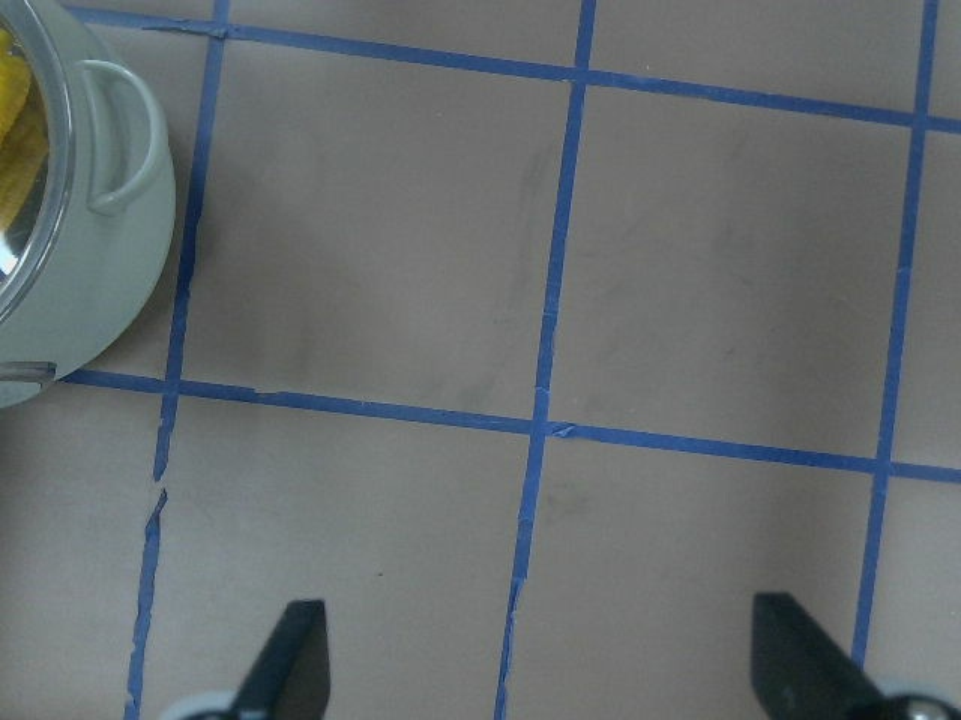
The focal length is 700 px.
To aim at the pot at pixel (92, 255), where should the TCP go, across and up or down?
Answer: left: 21.4 cm / up: 9.1 cm
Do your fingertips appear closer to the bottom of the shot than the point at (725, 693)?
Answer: no
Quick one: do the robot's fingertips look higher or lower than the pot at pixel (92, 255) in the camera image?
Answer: lower
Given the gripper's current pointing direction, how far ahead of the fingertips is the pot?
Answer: roughly 20.3 cm
